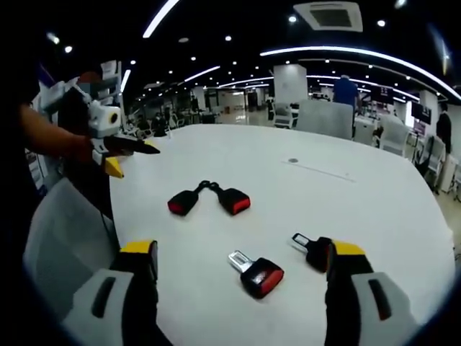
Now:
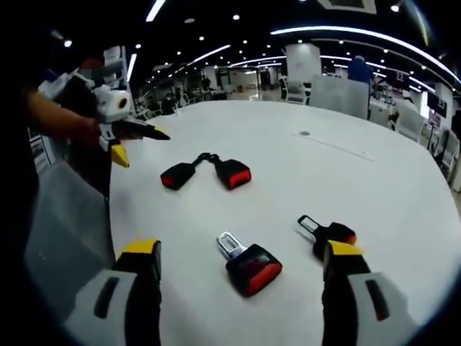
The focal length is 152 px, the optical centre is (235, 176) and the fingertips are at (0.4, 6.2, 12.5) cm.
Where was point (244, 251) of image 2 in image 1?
[253, 264]
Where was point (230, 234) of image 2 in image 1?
[239, 252]
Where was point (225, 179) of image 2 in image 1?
[228, 205]
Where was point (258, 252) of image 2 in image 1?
[265, 263]
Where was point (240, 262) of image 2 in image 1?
[251, 272]
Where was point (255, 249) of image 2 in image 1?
[262, 261]
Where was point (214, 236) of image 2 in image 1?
[225, 255]
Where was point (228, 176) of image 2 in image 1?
[231, 203]
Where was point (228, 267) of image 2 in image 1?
[241, 278]
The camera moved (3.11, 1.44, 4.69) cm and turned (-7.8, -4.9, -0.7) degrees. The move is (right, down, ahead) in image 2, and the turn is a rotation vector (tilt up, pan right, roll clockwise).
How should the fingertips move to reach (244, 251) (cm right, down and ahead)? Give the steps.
In image 1: (253, 264)
Lens distortion: too large to triangulate
Depth by eye ≈ 15.3 cm
Right of the camera ≈ 1.0 cm
Down from the camera ≈ 8.3 cm
From the fingertips = (right, down, depth) - fingertips = (1.0, 8.3, 15.3) - (0.4, 6.2, 12.5) = (0.6, 2.1, 2.8) cm
Between the fingers? no
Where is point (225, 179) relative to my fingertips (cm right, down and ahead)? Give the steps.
In image 1: (228, 205)
Lens distortion: small
With the camera's turn undone = (228, 205) rotated by (7.8, 4.9, 0.7) degrees = (241, 184)
Shift in x = 241 - 225 = 16 px
Pixels from centre = 241 - 235 = 6 px
Depth = (focal length × move right - pixels from centre × move ahead) / shift = (152 × 3.11 - 6 × 4.69) / 16 = (472.72 - 28.14) / 16 = 444.58 / 16 = 27.8 cm
Right of the camera ≈ -1.8 cm
Down from the camera ≈ 0.4 cm
From the fingertips = (right, down, depth) - fingertips = (-1.8, 0.4, 27.8) - (0.4, 6.2, 12.5) = (-2.2, -5.8, 15.3) cm
Between the fingers? no
